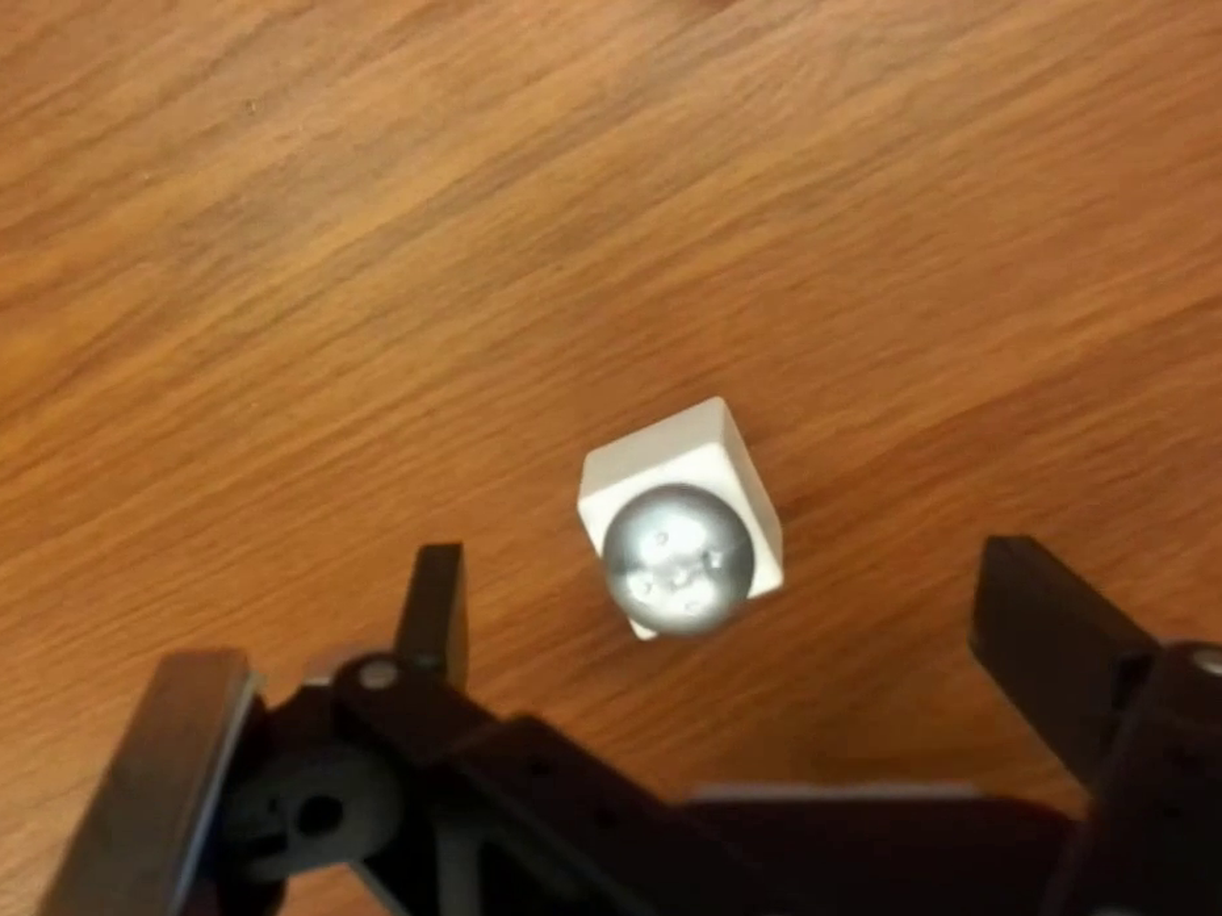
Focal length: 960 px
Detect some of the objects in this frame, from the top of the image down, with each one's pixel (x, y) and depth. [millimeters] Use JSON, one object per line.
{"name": "white block", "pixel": [702, 446], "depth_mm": 189}
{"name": "silver metal ball", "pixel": [678, 559], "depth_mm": 176}

